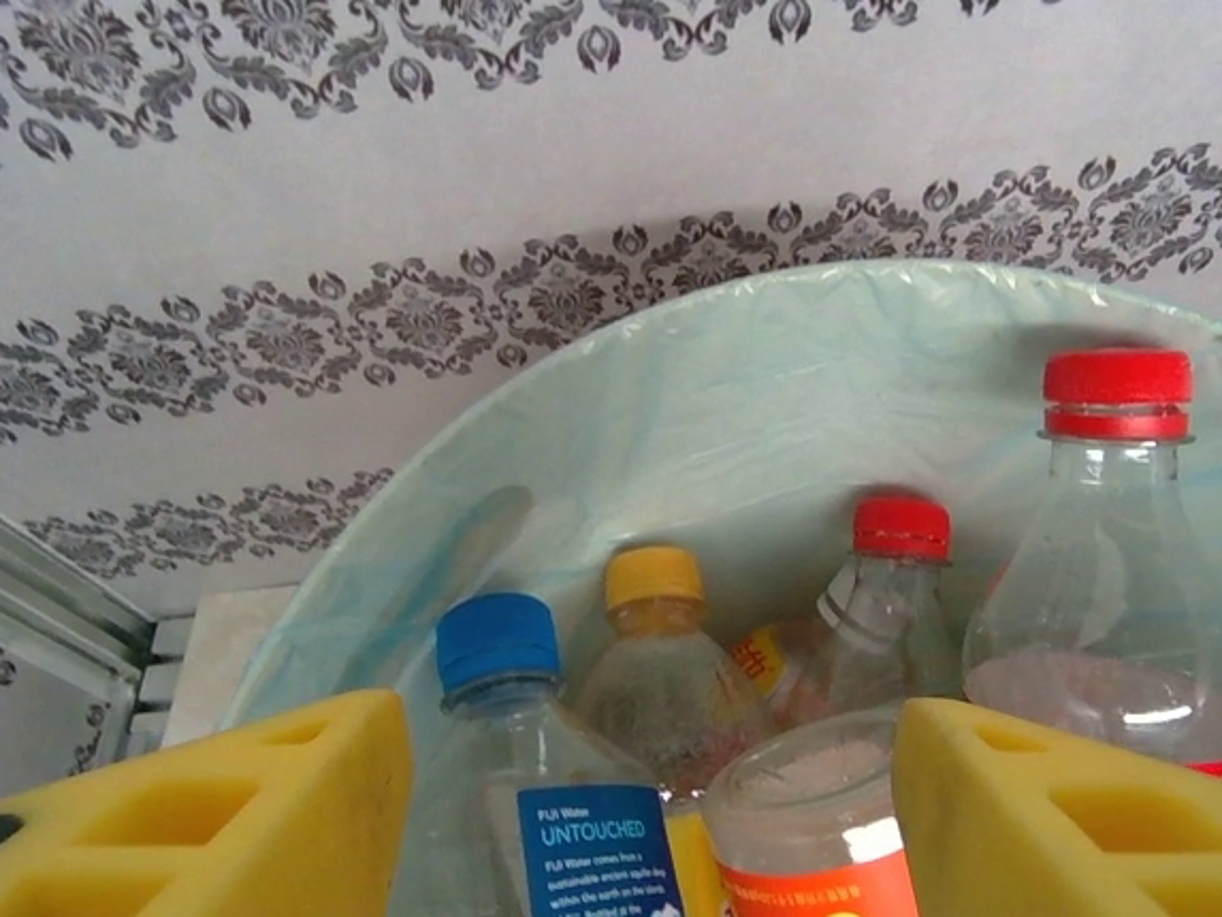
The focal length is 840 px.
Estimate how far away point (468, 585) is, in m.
0.218
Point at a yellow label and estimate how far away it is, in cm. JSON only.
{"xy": [756, 651], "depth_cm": 30.7}
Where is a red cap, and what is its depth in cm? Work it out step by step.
Position in the image: (1097, 380)
Edge pixels: (1117, 348), (1117, 438)
Apparent span = 438 - 348 = 90 px
True span ≈ 2.0 cm
Distance = focal length * true span / apparent span = 840 * 2.0 / 90 = 18.7 cm
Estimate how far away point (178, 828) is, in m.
0.072
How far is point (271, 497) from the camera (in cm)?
43.9
